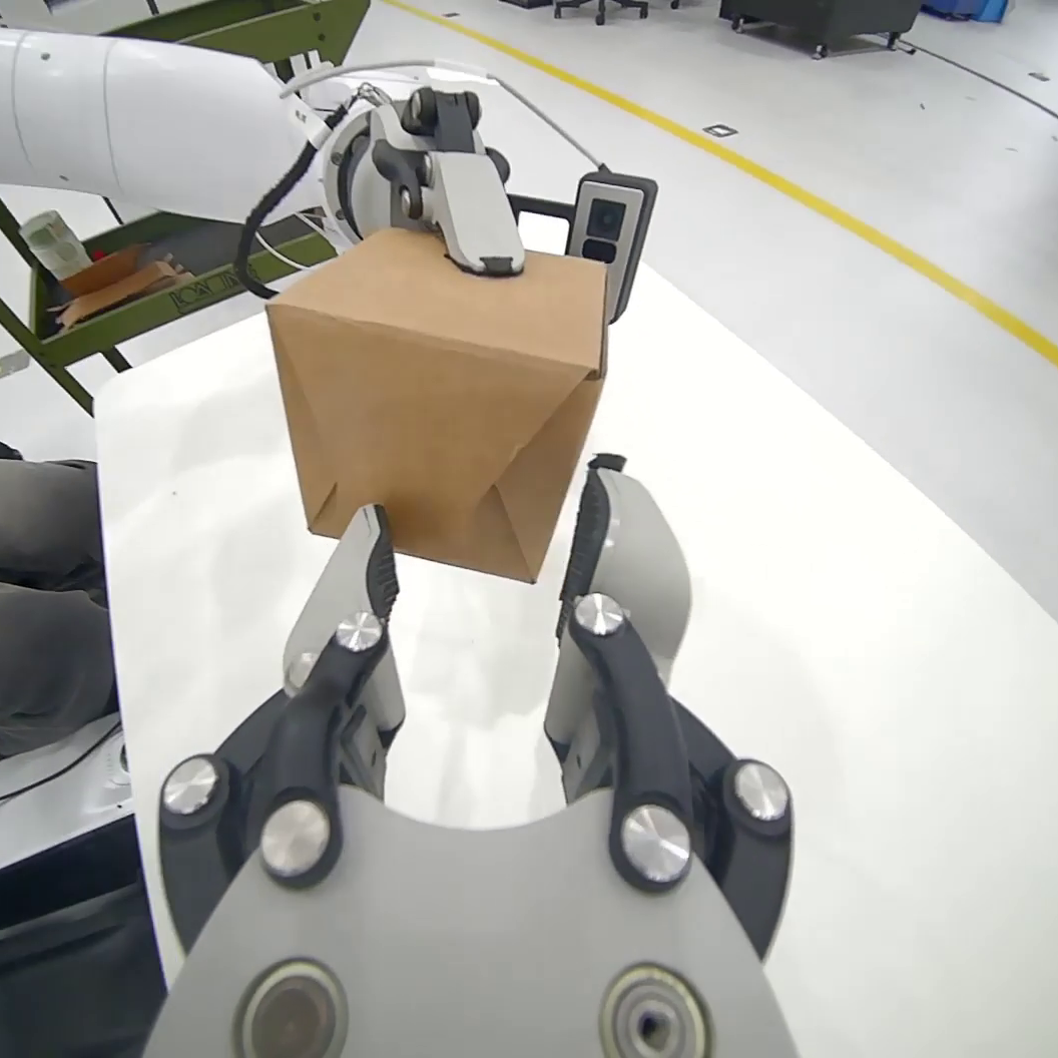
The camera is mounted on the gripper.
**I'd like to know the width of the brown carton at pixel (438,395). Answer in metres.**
0.083

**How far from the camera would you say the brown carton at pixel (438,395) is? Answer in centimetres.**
12.2

